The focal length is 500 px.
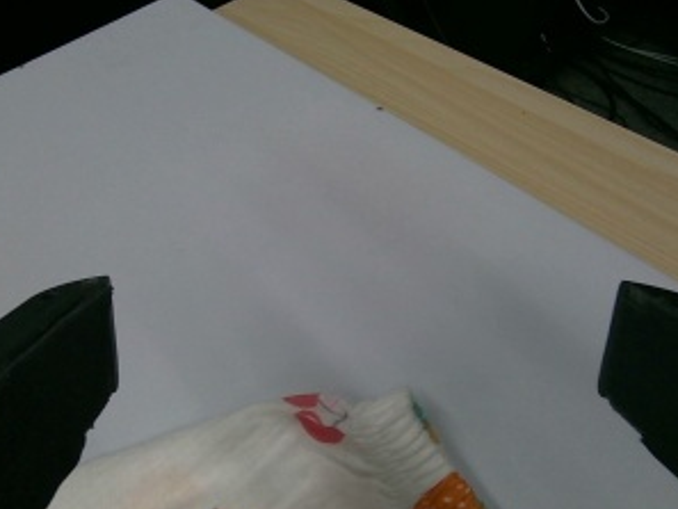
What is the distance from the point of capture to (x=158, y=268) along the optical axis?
0.684ft

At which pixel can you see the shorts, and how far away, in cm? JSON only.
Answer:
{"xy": [316, 462], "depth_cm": 15.4}

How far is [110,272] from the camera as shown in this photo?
20.8 cm

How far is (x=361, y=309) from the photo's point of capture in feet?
0.637

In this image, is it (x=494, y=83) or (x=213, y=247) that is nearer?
(x=213, y=247)

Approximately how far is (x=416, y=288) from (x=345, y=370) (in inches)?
1.75

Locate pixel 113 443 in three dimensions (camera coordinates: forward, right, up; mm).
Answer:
(164, -77, -65)

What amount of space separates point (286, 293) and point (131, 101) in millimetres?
165

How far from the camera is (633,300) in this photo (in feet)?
0.271

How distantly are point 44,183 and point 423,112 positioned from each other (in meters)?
0.212

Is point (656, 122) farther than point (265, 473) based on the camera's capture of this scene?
Yes

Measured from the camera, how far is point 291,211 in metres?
0.226

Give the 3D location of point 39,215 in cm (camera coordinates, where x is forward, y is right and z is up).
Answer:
(22.9, -14.4, 1.9)

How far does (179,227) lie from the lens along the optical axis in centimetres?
22.2

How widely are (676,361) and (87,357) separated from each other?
8.8 centimetres

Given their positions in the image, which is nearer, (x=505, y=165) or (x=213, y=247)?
(x=213, y=247)

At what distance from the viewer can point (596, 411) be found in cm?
16.8

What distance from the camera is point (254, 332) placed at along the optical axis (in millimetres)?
189
